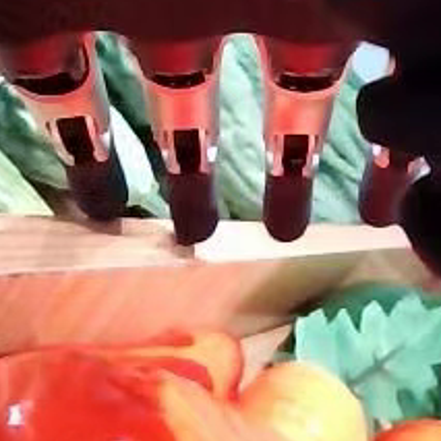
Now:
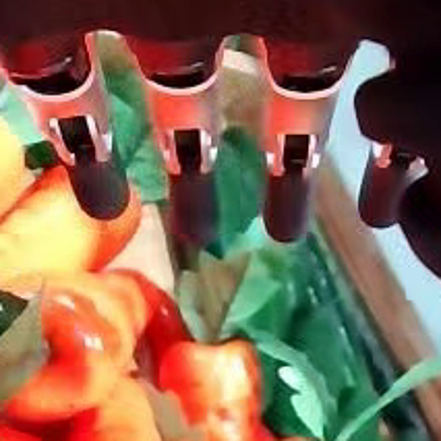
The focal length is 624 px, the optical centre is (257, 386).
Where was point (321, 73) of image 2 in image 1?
on the gripper
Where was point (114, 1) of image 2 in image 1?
on the gripper
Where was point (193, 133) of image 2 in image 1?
on the gripper
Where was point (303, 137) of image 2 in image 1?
on the gripper
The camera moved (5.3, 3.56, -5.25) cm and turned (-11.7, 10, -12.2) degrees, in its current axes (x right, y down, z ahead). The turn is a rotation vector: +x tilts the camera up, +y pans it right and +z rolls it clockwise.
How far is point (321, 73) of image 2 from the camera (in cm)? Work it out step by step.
Match in image 1: it moves with the camera, so can't triangulate
Depth by eye ~ 12.2 cm
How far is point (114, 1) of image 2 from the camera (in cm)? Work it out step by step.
Match in image 1: it moves with the camera, so can't triangulate
Depth by eye ~ 8.0 cm
